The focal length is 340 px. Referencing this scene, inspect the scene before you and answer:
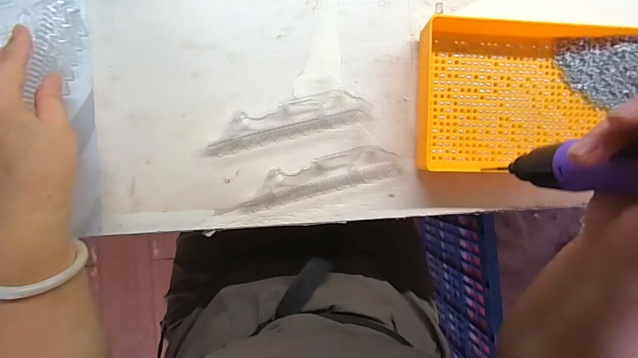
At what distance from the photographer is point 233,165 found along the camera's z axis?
1.140ft

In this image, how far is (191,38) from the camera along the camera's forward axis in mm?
338

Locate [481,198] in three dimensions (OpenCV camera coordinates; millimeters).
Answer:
(345, 42, 727)

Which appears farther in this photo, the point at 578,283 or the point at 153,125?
the point at 153,125

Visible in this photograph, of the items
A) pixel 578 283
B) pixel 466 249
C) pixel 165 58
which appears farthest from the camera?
pixel 466 249

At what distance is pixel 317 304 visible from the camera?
379 mm

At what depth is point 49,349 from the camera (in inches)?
10.55

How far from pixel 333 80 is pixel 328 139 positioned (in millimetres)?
61

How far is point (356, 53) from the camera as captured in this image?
1.161 ft

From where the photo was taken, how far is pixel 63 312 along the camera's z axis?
0.277 meters

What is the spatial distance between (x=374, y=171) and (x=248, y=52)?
177 millimetres

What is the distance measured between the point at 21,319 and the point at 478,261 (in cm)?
78.2

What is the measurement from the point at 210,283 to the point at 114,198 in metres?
0.193

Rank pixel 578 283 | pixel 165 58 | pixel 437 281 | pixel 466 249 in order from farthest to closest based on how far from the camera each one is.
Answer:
1. pixel 437 281
2. pixel 466 249
3. pixel 165 58
4. pixel 578 283

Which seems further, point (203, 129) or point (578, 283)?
point (203, 129)

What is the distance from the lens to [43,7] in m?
0.303

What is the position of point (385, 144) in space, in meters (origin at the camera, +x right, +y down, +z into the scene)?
(0.069, -0.036, 0.357)

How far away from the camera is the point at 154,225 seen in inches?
13.47

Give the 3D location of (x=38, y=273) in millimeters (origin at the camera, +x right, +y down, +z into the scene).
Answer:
(-215, 72, 263)

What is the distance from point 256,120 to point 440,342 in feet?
1.370

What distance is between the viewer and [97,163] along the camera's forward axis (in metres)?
0.339

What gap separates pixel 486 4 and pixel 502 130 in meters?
0.135

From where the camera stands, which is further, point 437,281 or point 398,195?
point 437,281
